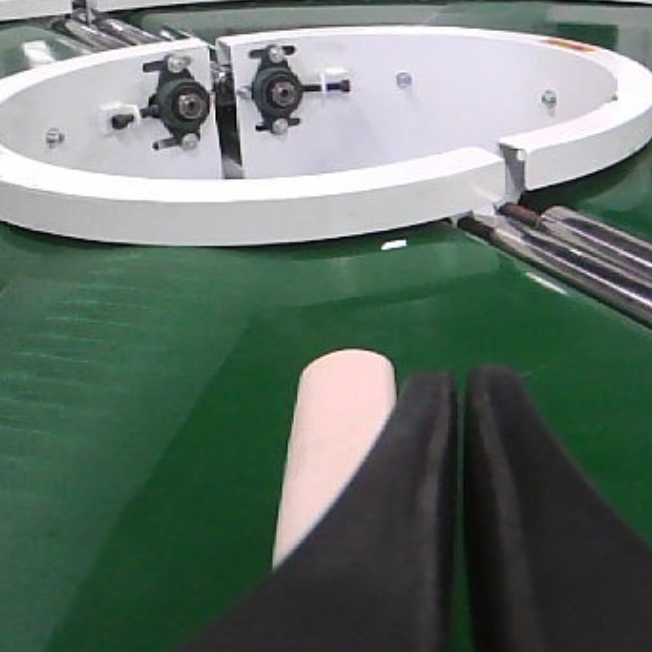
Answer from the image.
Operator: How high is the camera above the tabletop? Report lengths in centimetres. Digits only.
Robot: 25.2
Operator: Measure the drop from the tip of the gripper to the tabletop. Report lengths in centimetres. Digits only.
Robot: 18.1
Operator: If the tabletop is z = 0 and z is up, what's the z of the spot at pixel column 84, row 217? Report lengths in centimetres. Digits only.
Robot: 2.2
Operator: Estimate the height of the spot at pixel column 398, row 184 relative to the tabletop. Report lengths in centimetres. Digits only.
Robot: 3.8
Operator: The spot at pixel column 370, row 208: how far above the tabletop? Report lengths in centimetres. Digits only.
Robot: 2.5
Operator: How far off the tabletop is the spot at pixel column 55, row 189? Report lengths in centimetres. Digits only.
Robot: 3.8
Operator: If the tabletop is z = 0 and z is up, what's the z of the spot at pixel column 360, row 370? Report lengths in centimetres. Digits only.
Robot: 5.8
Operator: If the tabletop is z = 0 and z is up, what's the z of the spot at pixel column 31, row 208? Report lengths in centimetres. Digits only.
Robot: 2.3
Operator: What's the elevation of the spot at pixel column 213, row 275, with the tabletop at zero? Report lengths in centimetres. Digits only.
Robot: 0.0
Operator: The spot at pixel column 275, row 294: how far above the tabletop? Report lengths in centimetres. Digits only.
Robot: 0.0
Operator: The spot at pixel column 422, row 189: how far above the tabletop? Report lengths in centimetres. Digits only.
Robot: 3.2
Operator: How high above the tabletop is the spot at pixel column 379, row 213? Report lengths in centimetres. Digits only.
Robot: 2.1
